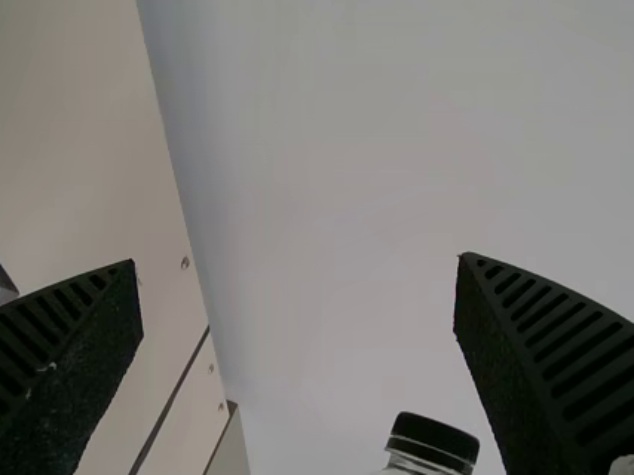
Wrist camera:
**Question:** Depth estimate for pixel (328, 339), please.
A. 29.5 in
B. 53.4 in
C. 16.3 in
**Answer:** A.

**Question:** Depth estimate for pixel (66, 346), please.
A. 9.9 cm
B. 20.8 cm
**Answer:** A.

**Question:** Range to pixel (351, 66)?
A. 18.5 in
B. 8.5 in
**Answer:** A.

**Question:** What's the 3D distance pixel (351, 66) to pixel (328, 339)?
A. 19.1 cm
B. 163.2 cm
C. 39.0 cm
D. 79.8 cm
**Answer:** C.

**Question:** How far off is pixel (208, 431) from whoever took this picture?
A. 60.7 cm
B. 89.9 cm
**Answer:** B.

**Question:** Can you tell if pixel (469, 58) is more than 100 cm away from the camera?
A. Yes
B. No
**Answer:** B.

